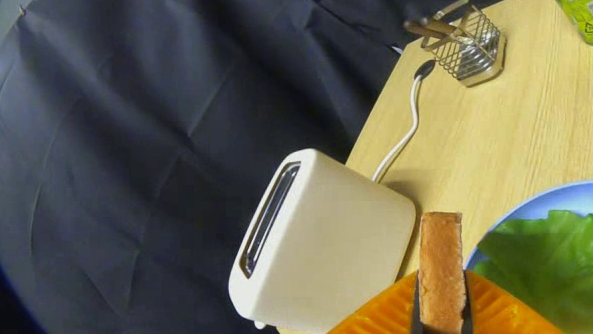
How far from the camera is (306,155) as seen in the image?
345mm

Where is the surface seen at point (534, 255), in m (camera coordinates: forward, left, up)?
(0.188, -0.166, -0.082)

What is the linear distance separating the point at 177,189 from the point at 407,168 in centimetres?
69.9

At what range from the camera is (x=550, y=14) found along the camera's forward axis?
0.320m

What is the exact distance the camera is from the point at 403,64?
696mm

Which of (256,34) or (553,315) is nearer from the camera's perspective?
(553,315)

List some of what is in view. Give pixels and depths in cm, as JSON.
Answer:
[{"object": "lettuce leaf", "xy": [551, 264], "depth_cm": 17.1}, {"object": "toast slice", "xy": [442, 279], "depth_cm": 10.7}, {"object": "toaster", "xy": [320, 244], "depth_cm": 32.0}]

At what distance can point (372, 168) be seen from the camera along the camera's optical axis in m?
0.570

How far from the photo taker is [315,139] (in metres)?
1.024

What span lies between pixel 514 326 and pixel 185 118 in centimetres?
98.1

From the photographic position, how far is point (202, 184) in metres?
0.937

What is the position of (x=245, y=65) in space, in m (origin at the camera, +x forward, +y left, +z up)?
(0.973, 0.179, 0.341)

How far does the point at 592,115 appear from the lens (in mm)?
209

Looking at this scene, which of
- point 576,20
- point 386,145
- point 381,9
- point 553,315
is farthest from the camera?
point 381,9

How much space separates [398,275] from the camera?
352mm

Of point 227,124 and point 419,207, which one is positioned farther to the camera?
point 227,124

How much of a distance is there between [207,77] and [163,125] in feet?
0.682

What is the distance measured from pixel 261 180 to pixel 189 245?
12.48 inches
